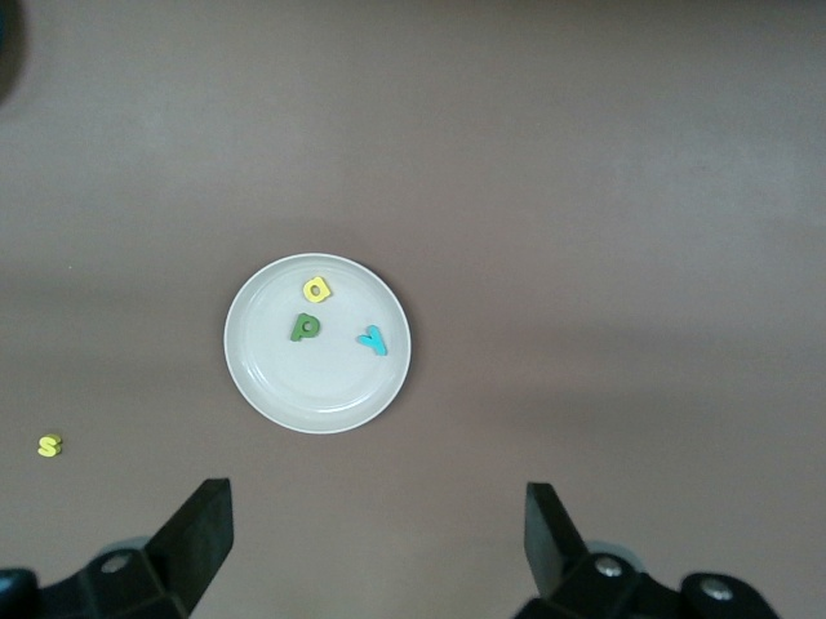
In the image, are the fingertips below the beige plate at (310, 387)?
Yes
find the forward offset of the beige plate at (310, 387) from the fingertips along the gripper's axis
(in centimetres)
~39.2 centimetres
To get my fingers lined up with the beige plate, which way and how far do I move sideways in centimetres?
Left 10.4 centimetres
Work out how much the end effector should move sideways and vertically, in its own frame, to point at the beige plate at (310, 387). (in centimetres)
Left 10.4 centimetres, down 7.1 centimetres
